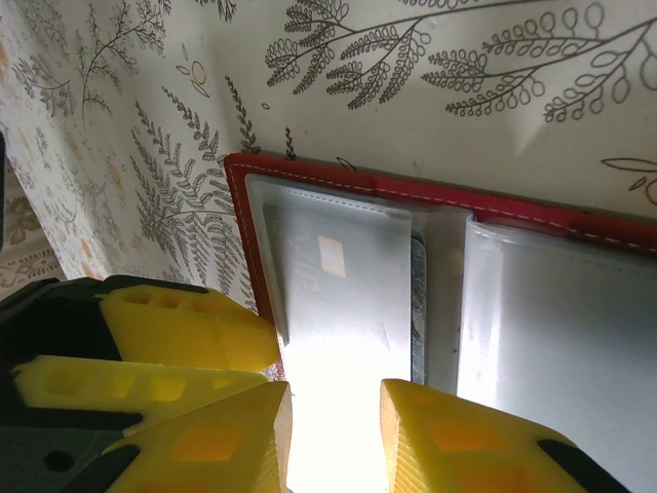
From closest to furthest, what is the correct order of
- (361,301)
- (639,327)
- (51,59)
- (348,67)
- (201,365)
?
(639,327), (348,67), (361,301), (201,365), (51,59)

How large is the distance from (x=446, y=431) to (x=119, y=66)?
18.3 centimetres

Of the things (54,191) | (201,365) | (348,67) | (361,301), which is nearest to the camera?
(348,67)

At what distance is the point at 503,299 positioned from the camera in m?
0.081

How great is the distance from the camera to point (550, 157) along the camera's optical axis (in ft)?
0.231

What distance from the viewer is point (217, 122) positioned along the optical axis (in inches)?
5.35

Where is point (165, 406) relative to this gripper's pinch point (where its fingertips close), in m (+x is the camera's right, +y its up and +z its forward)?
(-0.042, -0.004, 0.004)

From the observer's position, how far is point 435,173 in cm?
8.7

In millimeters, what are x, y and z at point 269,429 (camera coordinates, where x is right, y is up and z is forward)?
(-11, -31, 68)

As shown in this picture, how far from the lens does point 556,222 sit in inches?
2.83

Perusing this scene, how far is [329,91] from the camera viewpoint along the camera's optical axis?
0.322ft

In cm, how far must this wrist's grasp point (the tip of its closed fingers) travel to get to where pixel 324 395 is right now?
6.2

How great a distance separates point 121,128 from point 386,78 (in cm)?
15.8

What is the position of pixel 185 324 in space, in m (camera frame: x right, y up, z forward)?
(-0.052, -0.028, 0.142)

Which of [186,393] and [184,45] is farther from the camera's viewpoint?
[184,45]

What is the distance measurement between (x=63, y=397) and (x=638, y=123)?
0.420 feet

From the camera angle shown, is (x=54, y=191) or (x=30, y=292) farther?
(x=54, y=191)

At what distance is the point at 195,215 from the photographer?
0.177 m

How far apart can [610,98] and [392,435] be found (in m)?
0.070

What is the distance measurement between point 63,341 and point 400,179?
131mm

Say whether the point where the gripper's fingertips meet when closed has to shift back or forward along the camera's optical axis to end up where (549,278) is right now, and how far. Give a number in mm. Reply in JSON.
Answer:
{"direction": "back", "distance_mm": 20}

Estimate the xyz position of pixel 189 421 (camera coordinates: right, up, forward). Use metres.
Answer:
(-0.025, -0.031, 0.071)

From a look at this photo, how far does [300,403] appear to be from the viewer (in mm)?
170

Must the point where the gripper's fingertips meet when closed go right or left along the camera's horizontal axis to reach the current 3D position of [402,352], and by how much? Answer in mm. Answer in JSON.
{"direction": "right", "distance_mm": 18}

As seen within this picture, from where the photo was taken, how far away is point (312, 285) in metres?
0.123

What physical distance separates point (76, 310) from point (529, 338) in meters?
0.141

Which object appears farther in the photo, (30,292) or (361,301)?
(30,292)
